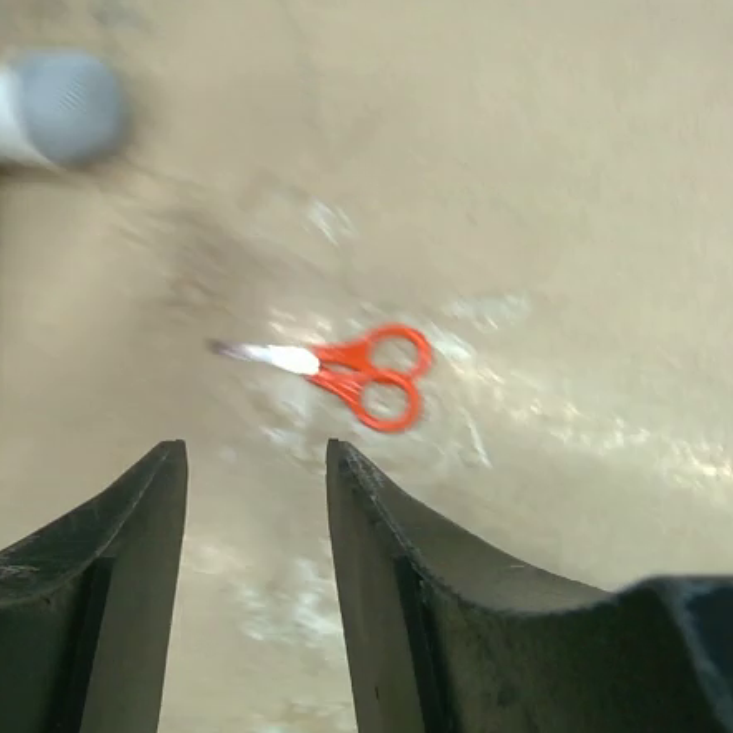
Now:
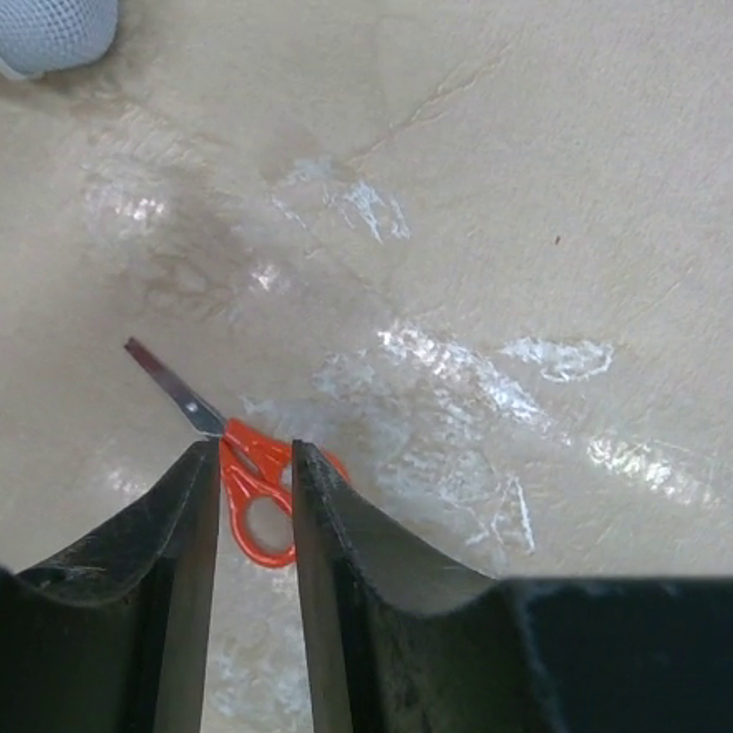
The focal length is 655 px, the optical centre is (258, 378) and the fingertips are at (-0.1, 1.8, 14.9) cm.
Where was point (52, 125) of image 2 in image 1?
[84, 198]
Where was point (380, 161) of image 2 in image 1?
[327, 183]
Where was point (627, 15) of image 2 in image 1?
[499, 44]
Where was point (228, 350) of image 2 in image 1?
[228, 344]
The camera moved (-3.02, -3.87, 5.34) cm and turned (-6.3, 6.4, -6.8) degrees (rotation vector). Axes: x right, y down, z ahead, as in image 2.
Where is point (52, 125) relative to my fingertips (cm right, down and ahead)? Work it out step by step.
Same point in image 1: (84, 198)
Lens distortion: small
With the camera's turn undone = (84, 198) rotated by (6.3, -6.4, 6.8) degrees = (23, 84)
Parallax in y = 84 − 125 = -41 px
Pixels from centre = 84 − 378 = -294 px
Depth = (focal length × move down − pixels from centre × move ahead) ÷ parallax = (655 × (-3.87) − (-294) × 5.34) ÷ (-41) = (-2534.85 − (-1569.96)) ÷ (-41) = -964.89 ÷ (-41) = 23.5 cm
Right of the camera = (x − centre x) × depth ÷ focal length = (52 − 258) × 23.5 ÷ 655 = -7.4 cm
Down from the camera = (y − centre y) × depth ÷ focal length = (125 − 378) × 23.5 ÷ 655 = -9.1 cm
Offset = (right, down, depth) − fingertips = (-7.4, -9.1, 23.5) − (-0.1, 1.8, 14.9) = (-7.3, -10.9, 8.6) cm
Between the fingers? no
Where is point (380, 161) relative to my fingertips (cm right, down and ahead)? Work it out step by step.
Same point in image 1: (327, 183)
Lens distortion: small
With the camera's turn undone = (327, 183) rotated by (6.3, -6.4, 6.8) degrees = (283, 109)
Parallax in x = 283 − 380 = -97 px
Pixels from centre = 283 − 258 = 25 px
Depth = (focal length × move right − pixels from centre × move ahead) ÷ parallax = (655 × (-3.02) − 25 × 5.34) ÷ (-97) = (-1978.1 − 133.5) ÷ (-97) = -2111.6 ÷ (-97) = 21.8 cm
Right of the camera = (x − centre x) × depth ÷ focal length = (380 − 258) × 21.8 ÷ 655 = 4.1 cm
Down from the camera = (y − centre y) × depth ÷ focal length = (161 − 378) × 21.8 ÷ 655 = -7.2 cm
Offset = (right, down, depth) − fingertips = (4.1, -7.2, 21.8) − (-0.1, 1.8, 14.9) = (4.2, -9.0, 6.9) cm
Between the fingers? no
